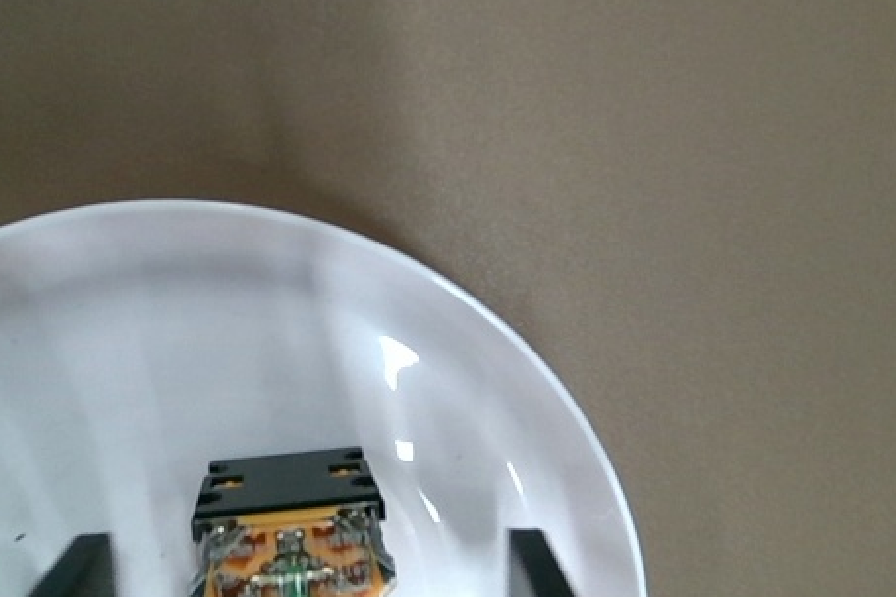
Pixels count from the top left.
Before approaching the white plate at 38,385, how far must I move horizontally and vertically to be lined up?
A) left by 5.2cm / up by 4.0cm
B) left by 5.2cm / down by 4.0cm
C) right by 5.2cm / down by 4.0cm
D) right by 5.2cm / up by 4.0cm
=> A
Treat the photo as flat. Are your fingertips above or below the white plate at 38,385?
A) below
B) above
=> A
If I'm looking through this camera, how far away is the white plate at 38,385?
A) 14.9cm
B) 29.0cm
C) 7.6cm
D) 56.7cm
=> A
